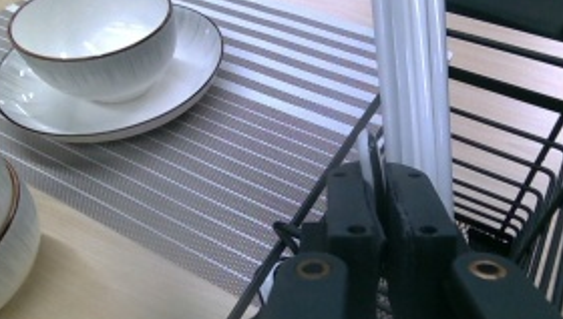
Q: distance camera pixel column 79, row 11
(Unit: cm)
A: Its depth is about 38.4cm.
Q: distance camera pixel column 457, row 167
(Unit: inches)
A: 12.5in, roughly.
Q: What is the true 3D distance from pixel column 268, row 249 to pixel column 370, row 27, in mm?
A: About 274mm, straight-line.
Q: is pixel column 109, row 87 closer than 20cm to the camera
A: No
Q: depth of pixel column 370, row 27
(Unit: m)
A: Roughly 0.448m.
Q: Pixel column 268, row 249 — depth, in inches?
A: Estimated at 11.2in.
